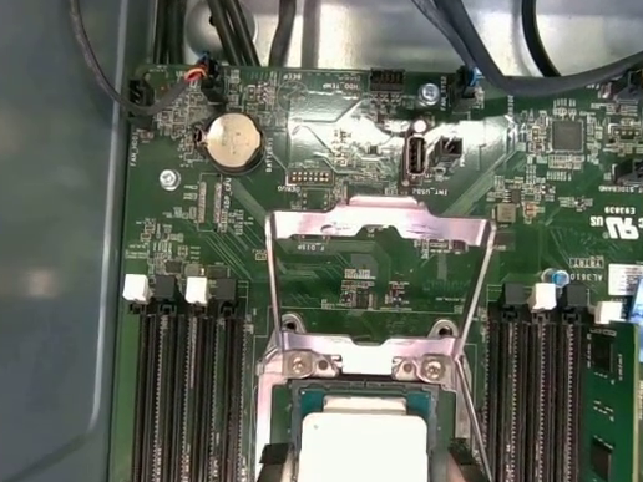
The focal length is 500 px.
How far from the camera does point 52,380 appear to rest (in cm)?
14.6

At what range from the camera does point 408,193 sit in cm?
18.1

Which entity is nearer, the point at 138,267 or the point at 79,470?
the point at 79,470

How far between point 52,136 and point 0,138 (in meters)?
0.02

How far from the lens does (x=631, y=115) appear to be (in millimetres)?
181

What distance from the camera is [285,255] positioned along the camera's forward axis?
0.18 m

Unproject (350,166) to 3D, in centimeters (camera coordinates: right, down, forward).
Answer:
(1.1, -2.7, 18.3)

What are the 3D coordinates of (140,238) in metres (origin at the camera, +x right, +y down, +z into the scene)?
(-0.066, -0.001, 0.183)

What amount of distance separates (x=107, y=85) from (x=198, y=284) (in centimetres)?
6.9

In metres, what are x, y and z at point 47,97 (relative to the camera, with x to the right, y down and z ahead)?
(-0.077, -0.040, 0.142)

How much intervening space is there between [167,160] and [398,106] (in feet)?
0.29

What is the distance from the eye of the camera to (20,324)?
0.13m

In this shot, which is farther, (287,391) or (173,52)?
(173,52)

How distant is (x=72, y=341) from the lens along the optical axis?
157mm

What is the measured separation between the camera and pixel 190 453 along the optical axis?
0.17 meters

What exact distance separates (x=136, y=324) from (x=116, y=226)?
3.6cm

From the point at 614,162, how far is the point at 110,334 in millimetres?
194

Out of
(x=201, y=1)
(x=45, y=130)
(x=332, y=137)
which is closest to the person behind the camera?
(x=45, y=130)

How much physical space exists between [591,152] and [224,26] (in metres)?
0.15

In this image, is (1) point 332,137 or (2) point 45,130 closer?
(2) point 45,130

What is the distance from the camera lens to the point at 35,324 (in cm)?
13.8

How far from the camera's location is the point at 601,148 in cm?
18.0

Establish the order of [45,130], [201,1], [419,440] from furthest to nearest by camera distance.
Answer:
[201,1]
[419,440]
[45,130]
